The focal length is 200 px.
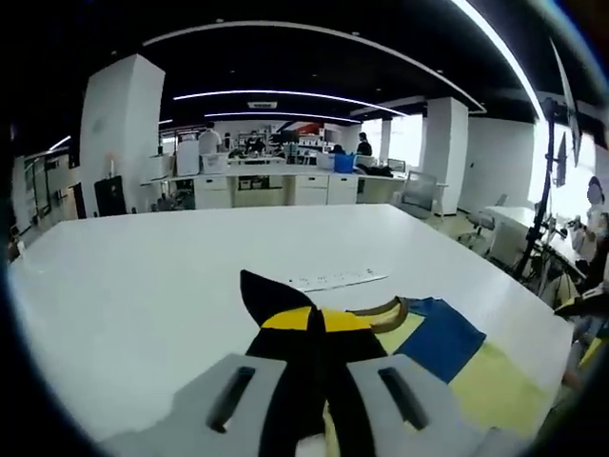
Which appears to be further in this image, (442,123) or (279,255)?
(442,123)

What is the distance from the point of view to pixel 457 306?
13.63 inches

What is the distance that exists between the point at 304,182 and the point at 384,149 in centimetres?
465.0

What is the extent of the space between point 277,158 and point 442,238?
188.01 inches

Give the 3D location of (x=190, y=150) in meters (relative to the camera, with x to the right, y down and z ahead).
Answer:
(-1.300, -0.780, 1.739)

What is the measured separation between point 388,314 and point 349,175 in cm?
222.5

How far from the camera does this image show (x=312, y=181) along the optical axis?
7.500 ft

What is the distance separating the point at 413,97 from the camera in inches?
155.84

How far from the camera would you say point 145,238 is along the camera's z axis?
546 mm

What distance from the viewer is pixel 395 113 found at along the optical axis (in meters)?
5.248

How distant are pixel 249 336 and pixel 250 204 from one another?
11.901 feet

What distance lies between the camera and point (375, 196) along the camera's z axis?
3437mm

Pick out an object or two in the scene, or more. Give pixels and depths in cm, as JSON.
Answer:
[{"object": "collar", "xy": [383, 309], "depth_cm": 35.5}, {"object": "strip", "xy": [333, 279], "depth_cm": 45.2}]

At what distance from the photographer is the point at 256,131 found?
553.1 centimetres

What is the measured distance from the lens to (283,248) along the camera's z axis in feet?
1.884

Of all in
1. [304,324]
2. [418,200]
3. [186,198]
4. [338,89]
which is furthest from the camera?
[338,89]

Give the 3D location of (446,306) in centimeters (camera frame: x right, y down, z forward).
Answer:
(28.7, 17.6, 34.1)

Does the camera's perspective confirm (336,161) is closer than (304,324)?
No
